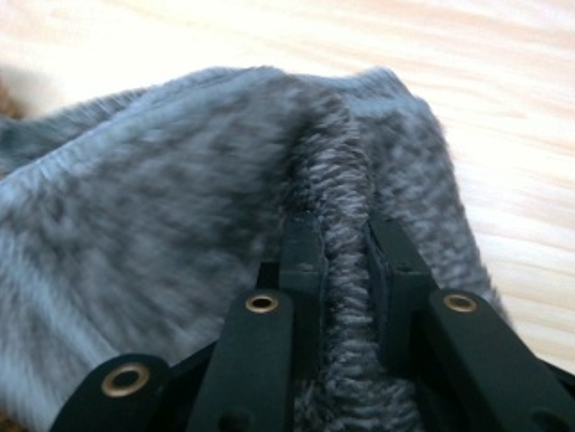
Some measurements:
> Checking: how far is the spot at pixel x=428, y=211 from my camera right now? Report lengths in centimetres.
Around 13.1 cm.
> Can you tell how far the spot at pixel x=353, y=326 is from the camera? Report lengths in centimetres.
8.7 cm.
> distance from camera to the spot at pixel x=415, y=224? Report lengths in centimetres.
Estimated at 12.6 cm.
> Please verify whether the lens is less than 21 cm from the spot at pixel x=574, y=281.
Yes.
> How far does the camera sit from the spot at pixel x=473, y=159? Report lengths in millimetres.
Somewhere near 165 mm.
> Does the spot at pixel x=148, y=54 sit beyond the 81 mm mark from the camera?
Yes.
